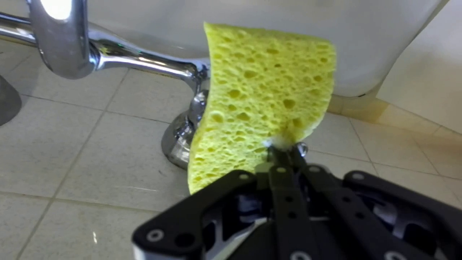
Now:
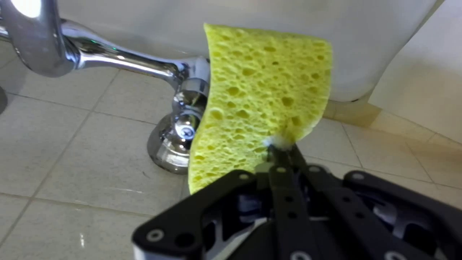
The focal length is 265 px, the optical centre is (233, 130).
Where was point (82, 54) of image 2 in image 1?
[102, 55]
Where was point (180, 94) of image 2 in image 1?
[200, 94]
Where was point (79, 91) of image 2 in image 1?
[91, 91]
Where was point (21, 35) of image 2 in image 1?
[48, 39]
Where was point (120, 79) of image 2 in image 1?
[129, 78]
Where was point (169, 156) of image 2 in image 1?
[183, 154]
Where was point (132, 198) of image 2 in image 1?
[150, 197]
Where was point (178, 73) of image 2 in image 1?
[197, 73]
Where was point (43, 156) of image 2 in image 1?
[60, 157]
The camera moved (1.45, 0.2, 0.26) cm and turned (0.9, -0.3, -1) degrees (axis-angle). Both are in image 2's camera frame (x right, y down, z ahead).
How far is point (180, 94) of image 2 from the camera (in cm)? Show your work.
Match in image 1: (200, 94)
Lens distortion: small
Without the rotation = (200, 94) rotated by (-0.9, 0.3, 1) degrees = (202, 98)
Shift in x = 202 - 180 = 22 px
Pixels from centre = 202 - 233 = -31 px
Depth = (focal length * move right - pixels from centre * move ahead) / shift = (265 * 1.45 - (-31) * 0.26) / 22 = (384.25 - (-8.06)) / 22 = 392.31 / 22 = 17.8 cm
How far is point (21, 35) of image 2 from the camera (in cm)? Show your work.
Match in image 1: (48, 39)
Lens distortion: small
Without the rotation = (48, 39) rotated by (-0.9, 0.3, 1) degrees = (53, 41)
Shift in x = 53 - 21 = 32 px
Pixels from centre = 53 - 233 = -180 px
Depth = (focal length * move right - pixels from centre * move ahead) / shift = (265 * 1.45 - (-180) * 0.26) / 32 = (384.25 - (-46.8)) / 32 = 431.05 / 32 = 13.5 cm
